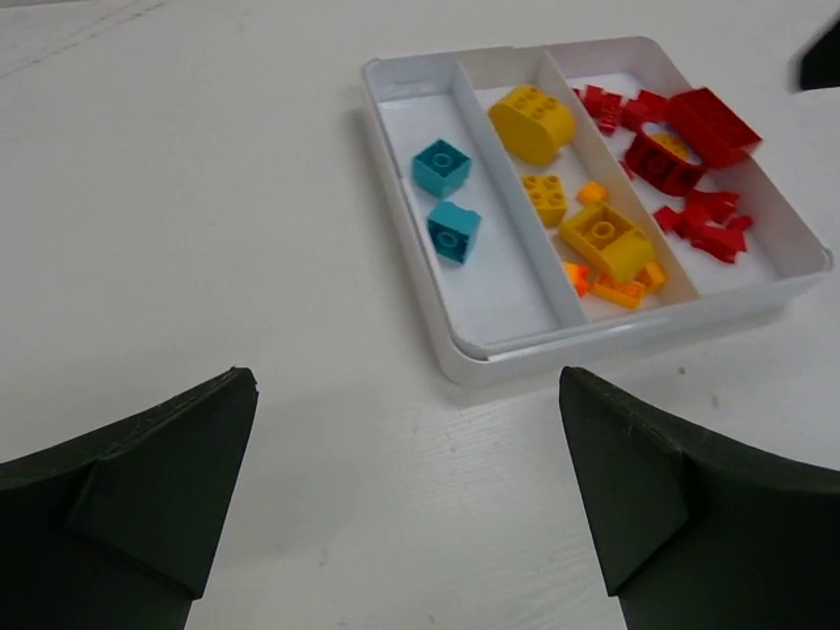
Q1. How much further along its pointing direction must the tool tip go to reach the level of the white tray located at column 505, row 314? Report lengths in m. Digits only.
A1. 0.135

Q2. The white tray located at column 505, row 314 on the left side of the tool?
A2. nope

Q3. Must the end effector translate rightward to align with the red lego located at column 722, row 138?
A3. yep

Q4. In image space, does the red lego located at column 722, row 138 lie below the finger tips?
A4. nope

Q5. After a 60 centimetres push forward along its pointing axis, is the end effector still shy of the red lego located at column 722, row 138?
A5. nope

